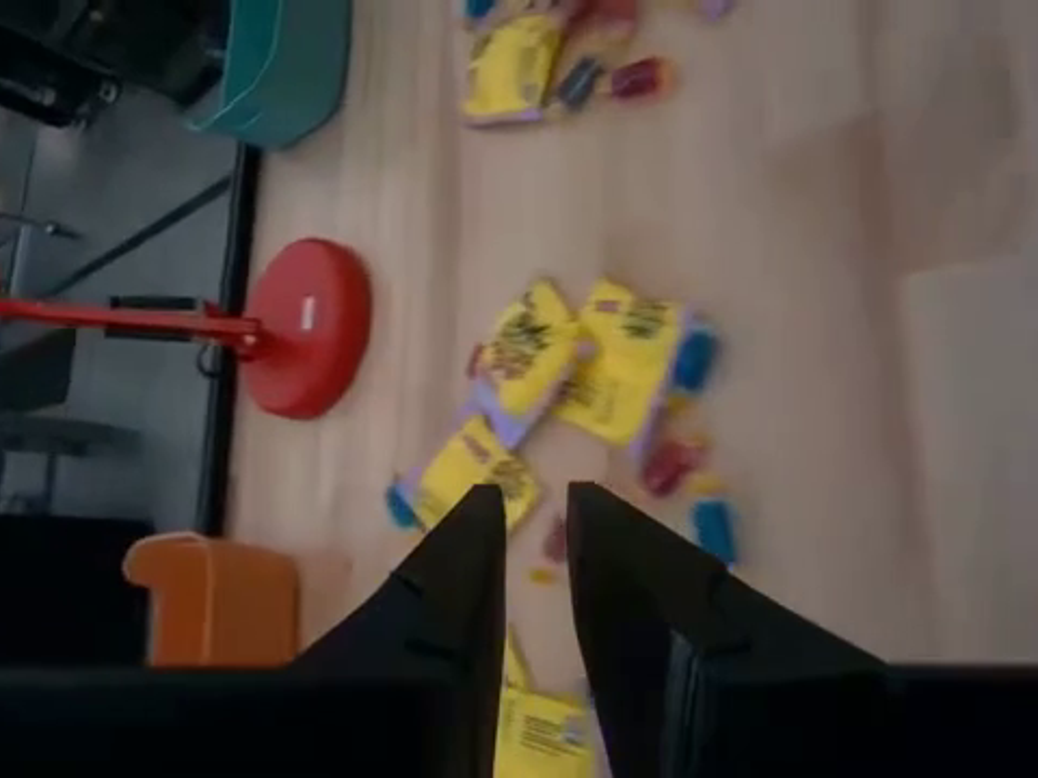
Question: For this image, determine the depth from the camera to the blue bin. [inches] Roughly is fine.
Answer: 22 inches

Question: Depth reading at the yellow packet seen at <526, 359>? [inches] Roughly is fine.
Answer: 16 inches

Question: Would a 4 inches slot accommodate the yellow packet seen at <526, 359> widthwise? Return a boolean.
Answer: true

